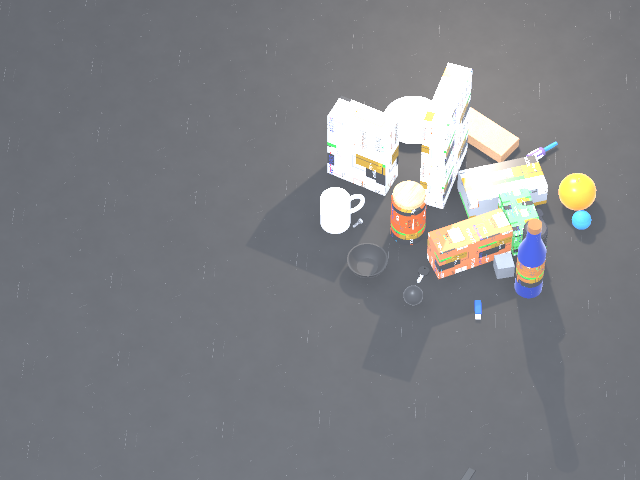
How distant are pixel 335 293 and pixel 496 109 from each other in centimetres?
62.8

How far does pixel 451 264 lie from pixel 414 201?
0.529ft

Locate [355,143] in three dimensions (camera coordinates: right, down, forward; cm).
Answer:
(7.8, -21.1, 549.5)

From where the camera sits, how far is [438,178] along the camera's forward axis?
5.489m

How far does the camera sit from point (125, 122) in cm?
572.2

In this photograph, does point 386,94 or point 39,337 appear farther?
point 386,94

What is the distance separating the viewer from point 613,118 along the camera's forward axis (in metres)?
5.720

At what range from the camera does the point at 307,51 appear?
5.841 metres

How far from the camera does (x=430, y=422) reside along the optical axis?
525.1 centimetres

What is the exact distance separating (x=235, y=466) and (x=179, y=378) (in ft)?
0.815

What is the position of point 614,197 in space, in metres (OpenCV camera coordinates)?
(0.655, -0.095, 5.589)

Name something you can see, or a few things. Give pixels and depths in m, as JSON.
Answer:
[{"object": "ball", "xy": [413, 295], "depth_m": 5.391}]

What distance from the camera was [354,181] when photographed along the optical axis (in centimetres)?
560.9

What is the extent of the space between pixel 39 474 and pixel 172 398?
1.067ft

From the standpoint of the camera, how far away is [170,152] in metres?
5.671

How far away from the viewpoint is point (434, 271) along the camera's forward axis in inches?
215.48

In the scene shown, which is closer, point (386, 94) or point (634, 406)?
point (634, 406)
